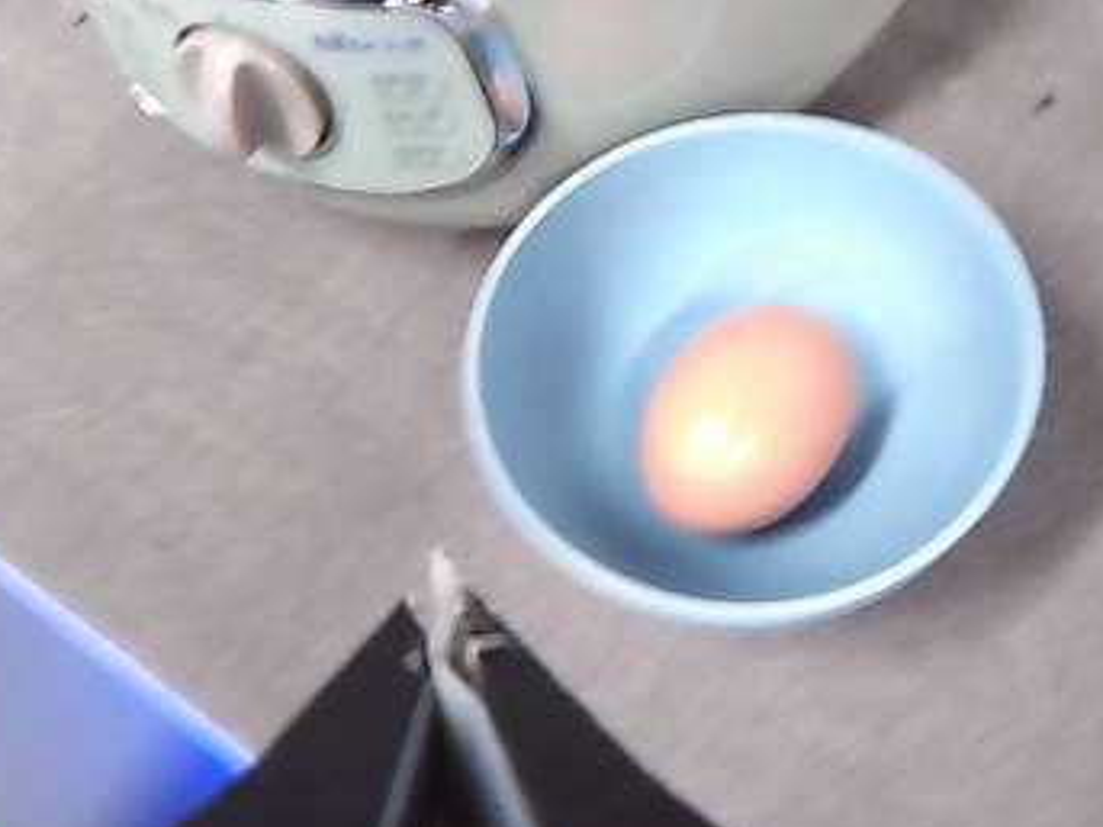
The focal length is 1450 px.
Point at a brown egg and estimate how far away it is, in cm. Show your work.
Pixel: (750, 413)
Endpoints: (659, 508), (834, 333)
Size in pixels = √((834 − 659)² + (508 − 333)²) = 247 px
Real size ≈ 5.6 cm
Distance from the camera = focal length × real size / size in pixels = 1450 × 5.6 / 247 = 32.9 cm
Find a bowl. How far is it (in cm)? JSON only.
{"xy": [699, 220], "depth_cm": 35.6}
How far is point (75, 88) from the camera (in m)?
0.468
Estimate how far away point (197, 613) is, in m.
0.371
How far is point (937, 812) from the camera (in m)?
0.311
